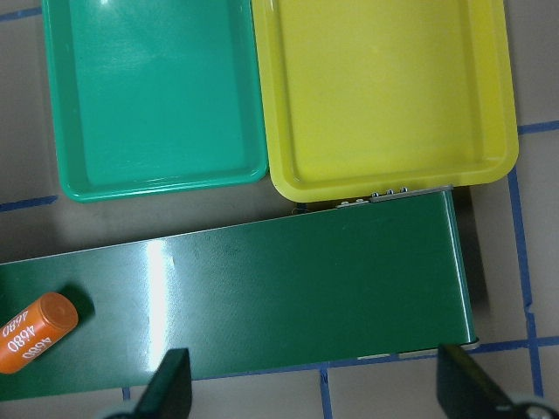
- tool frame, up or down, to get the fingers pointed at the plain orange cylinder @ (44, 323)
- Down
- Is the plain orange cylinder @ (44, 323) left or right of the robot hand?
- Left
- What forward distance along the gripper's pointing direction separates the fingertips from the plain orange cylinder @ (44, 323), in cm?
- 23.8 centimetres
